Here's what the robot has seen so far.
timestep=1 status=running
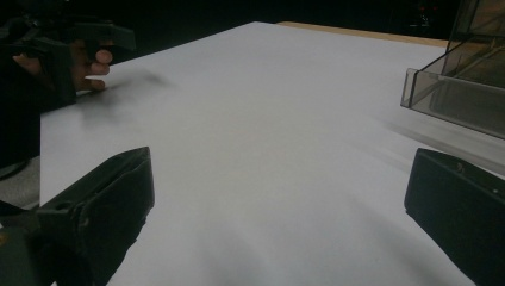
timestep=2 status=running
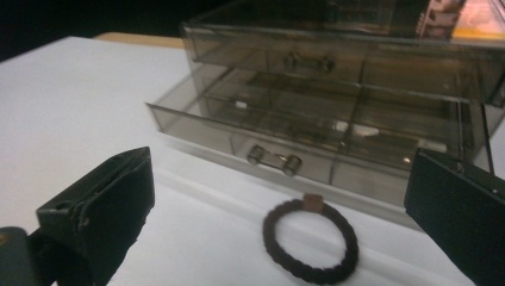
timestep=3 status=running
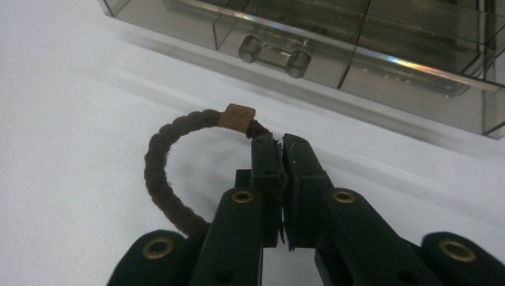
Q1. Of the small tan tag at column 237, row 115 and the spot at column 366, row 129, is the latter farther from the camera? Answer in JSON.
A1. {"result": true}

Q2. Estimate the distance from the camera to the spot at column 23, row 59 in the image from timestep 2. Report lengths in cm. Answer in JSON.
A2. {"result_cm": 51.6}

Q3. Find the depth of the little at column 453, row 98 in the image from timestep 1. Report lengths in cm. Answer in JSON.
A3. {"result_cm": 16.4}

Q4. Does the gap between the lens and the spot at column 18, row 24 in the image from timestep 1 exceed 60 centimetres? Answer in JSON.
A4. {"result": false}

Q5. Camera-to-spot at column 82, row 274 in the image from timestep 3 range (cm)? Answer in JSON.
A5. {"result_cm": 12.1}

